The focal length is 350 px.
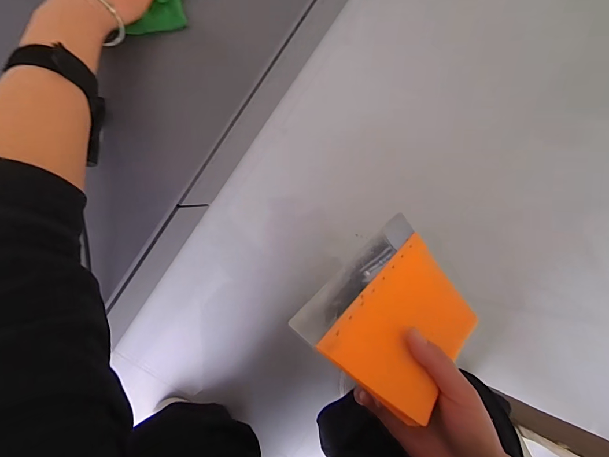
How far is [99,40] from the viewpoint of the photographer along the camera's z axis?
0.972ft

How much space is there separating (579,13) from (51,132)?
2.807ft

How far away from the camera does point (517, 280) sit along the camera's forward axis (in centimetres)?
137.7

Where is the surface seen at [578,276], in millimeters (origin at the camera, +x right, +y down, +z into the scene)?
(903, 160, 1216)

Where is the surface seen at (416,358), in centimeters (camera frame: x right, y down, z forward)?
(8.6, 10.1, 28.0)

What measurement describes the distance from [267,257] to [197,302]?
16.1cm

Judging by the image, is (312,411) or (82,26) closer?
(82,26)

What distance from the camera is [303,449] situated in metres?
0.728

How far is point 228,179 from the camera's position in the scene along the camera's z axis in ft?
2.110

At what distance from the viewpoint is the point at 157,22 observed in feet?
1.153

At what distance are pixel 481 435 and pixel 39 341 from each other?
0.989ft

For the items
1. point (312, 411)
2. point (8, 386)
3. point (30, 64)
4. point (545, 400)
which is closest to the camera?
point (8, 386)

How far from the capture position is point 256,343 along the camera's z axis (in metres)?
0.720

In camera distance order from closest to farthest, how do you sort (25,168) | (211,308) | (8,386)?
(8,386) → (25,168) → (211,308)

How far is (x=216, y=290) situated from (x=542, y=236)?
1.200m

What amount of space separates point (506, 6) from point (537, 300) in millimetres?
996

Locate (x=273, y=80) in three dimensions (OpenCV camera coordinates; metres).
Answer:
(-0.056, -0.258, 0.612)

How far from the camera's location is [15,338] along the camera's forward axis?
0.184 metres

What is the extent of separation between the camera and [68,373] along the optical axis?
0.641ft

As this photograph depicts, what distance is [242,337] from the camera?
71.0 cm

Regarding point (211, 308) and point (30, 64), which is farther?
point (211, 308)

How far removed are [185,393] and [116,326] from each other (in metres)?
0.191
